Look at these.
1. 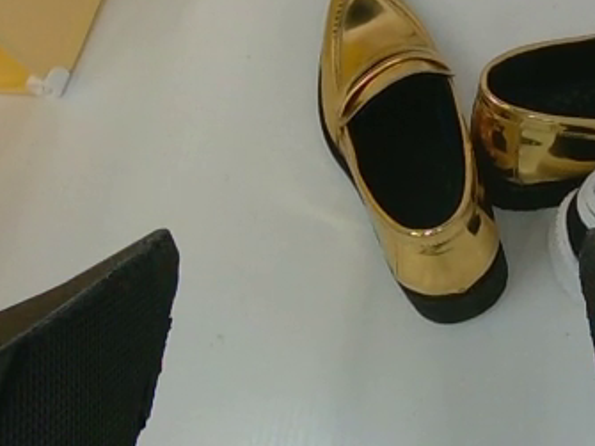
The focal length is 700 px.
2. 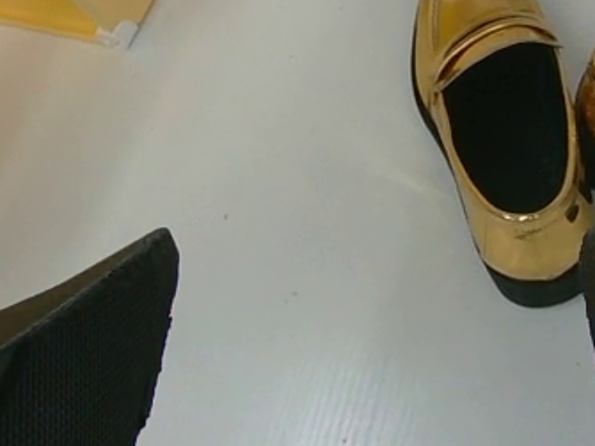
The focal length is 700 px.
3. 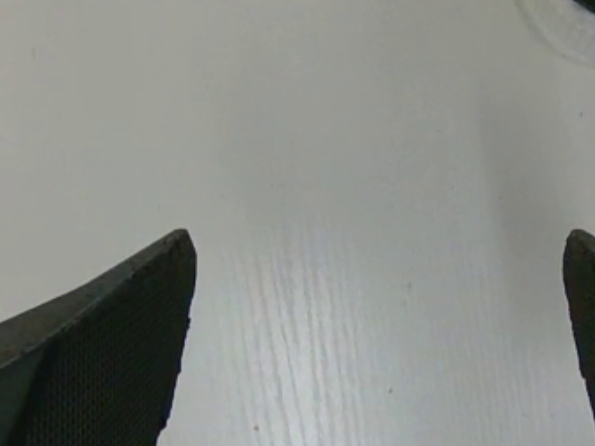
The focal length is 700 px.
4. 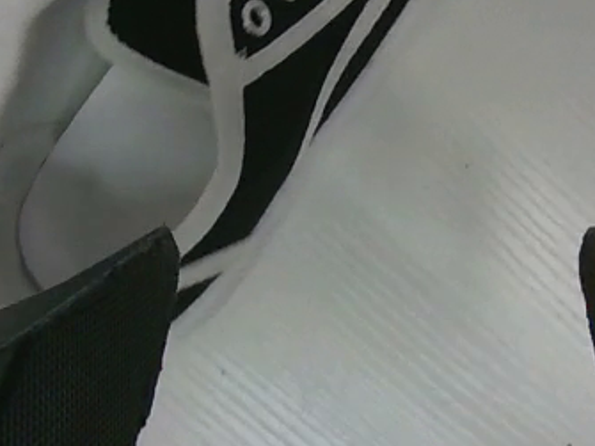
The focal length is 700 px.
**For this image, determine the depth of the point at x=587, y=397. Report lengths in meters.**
0.24

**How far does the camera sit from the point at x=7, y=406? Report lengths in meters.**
0.09

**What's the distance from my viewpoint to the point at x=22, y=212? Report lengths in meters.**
0.20

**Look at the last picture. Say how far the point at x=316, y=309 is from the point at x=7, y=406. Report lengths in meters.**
0.17

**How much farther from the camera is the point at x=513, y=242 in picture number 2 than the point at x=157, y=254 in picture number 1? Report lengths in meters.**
0.21

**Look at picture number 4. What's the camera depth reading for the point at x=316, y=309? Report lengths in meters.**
0.25

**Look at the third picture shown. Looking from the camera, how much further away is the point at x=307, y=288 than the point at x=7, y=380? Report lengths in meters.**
0.23

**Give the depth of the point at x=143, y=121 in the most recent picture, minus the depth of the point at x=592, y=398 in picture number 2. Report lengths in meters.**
-0.17

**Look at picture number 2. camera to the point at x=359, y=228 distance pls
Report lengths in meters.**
0.47

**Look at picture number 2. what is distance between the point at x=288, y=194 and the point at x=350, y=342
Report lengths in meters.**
0.12

